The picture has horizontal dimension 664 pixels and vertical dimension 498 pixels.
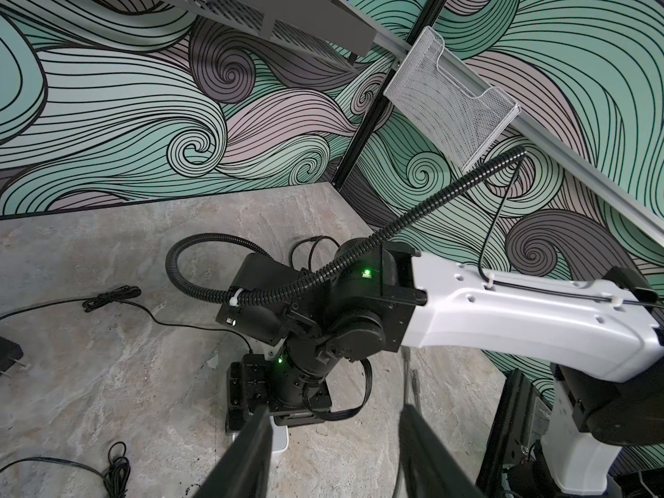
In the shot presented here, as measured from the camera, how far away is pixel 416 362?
1.891 ft

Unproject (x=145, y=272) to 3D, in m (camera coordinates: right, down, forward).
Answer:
(-0.287, 0.035, 0.435)

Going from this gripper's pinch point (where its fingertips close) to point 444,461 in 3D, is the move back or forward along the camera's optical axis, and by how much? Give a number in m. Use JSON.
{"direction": "back", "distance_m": 0.027}

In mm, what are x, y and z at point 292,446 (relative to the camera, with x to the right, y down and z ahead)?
(-53, 249, 372)

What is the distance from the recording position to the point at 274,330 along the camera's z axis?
0.244 m

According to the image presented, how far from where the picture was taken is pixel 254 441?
0.241ft

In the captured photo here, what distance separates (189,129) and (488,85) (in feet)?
1.947

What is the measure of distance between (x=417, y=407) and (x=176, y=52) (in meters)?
0.671

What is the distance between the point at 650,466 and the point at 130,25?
1.224 m

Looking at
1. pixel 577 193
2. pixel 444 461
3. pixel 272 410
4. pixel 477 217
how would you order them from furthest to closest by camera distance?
pixel 477 217
pixel 577 193
pixel 272 410
pixel 444 461

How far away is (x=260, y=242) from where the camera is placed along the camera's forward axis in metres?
0.589

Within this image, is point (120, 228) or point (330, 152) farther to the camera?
point (330, 152)

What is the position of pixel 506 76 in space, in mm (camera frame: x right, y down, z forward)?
(382, -351, 613)

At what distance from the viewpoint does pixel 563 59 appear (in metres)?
0.551

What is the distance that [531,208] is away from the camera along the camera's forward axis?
0.644 metres

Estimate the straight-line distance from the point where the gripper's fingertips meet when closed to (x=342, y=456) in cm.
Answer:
37.6

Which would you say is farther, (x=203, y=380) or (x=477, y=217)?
(x=477, y=217)

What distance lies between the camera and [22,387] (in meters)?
0.294

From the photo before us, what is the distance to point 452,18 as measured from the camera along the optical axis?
654 millimetres

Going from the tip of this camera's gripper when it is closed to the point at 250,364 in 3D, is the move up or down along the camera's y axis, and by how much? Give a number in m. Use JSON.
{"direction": "down", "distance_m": 0.069}

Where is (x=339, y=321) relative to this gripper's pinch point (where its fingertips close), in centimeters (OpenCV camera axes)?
(0.5, -0.5, 10.4)

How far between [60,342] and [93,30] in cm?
35.8

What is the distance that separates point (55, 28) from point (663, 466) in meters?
1.263

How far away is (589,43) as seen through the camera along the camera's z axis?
1.722 ft

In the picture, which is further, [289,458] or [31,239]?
[31,239]

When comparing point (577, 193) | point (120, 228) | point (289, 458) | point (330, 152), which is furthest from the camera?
point (330, 152)

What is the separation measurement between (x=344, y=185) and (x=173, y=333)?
2.291 feet
